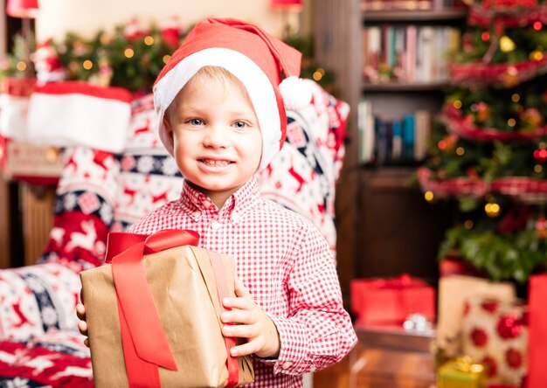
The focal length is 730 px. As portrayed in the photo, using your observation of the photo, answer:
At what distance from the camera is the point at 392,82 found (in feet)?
12.6

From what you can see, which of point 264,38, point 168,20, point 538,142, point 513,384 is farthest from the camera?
point 168,20

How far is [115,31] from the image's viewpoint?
366 cm

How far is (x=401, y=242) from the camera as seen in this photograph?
3.92 metres

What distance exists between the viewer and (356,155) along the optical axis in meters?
3.76

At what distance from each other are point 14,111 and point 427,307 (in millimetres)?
2108

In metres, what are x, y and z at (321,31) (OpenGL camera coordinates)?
(0.25, 0.83, -3.73)

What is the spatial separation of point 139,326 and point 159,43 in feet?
8.71

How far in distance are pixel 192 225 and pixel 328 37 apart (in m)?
2.77

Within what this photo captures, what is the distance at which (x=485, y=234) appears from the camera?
3172 millimetres

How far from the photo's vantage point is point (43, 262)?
204 cm

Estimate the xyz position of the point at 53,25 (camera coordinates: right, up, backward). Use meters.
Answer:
(-1.29, 0.98, -4.27)

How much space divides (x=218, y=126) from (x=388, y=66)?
2918 millimetres

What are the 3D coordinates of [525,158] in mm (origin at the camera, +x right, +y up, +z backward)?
(1095, 154, -3174)

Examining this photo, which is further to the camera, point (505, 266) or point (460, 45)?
point (460, 45)

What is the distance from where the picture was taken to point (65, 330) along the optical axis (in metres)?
1.86

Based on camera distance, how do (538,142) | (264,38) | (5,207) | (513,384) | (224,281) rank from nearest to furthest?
(224,281)
(264,38)
(513,384)
(538,142)
(5,207)

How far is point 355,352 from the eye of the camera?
2.84 m

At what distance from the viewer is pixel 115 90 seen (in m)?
2.17

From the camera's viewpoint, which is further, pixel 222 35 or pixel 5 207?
pixel 5 207

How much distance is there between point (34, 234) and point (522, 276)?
2.76 m

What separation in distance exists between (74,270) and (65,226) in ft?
0.46
